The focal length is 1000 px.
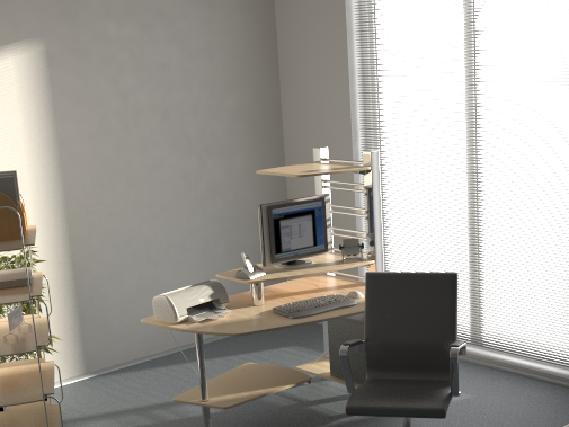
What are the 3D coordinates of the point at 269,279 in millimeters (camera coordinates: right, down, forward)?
(-86, 394, 5912)

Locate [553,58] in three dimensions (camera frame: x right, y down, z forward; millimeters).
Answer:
(1641, -947, 6087)

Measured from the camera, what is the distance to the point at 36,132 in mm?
6769

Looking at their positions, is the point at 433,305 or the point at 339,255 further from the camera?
the point at 339,255

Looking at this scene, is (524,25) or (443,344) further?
(524,25)

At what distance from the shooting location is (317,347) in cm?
746

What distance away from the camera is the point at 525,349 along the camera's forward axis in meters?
6.59

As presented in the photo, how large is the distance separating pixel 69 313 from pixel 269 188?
1.94m

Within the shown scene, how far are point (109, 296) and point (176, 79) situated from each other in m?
1.64

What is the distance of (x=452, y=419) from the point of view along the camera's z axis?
19.2ft

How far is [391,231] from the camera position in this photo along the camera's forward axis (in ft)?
24.4

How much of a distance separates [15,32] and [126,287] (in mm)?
1900

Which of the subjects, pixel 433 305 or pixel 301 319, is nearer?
pixel 433 305

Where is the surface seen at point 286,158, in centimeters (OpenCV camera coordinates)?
(2, -44, 811)

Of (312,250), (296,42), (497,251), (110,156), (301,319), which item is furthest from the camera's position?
(296,42)

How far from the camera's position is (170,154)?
7442mm

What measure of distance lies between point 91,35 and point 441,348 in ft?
11.2

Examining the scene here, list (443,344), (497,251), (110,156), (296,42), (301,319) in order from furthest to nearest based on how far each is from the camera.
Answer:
1. (296,42)
2. (110,156)
3. (497,251)
4. (301,319)
5. (443,344)

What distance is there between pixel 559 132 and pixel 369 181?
126cm

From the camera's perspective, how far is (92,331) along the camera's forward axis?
23.5ft

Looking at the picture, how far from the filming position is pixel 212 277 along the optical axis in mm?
7773

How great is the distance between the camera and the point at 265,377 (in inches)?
236

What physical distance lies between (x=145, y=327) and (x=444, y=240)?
229cm
